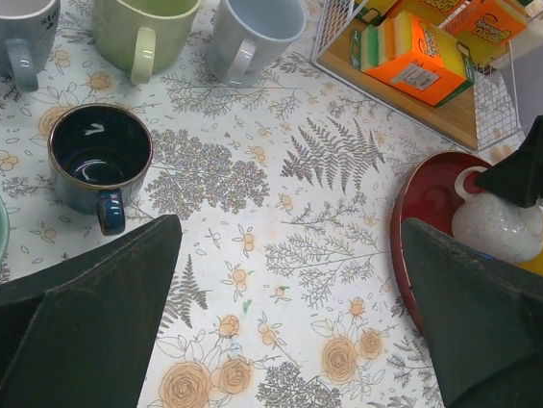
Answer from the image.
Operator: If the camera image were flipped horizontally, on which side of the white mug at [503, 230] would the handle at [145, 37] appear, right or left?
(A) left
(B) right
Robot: B
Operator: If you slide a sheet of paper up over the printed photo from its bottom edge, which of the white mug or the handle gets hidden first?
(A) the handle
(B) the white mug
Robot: B
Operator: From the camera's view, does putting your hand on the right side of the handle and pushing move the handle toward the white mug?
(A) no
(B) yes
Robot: A
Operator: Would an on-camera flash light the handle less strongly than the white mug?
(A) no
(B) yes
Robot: A
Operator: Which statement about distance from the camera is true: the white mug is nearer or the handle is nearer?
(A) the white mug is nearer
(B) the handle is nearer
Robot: B
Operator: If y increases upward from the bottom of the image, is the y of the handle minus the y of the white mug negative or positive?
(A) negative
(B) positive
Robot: B
